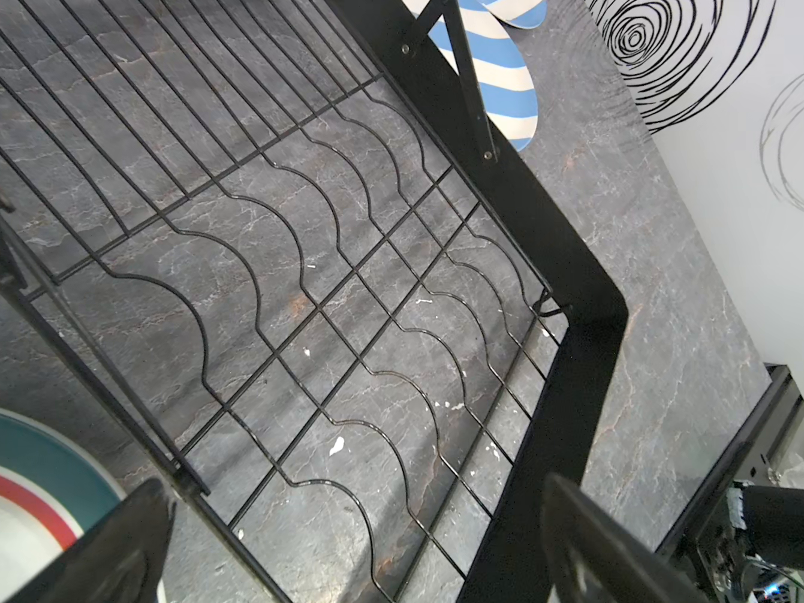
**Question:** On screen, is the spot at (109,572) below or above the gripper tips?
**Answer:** below

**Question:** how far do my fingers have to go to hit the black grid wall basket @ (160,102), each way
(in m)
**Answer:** 0.119 meters to the left, then 0.061 meters up, then 0.194 meters forward

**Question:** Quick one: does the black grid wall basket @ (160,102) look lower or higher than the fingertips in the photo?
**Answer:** higher

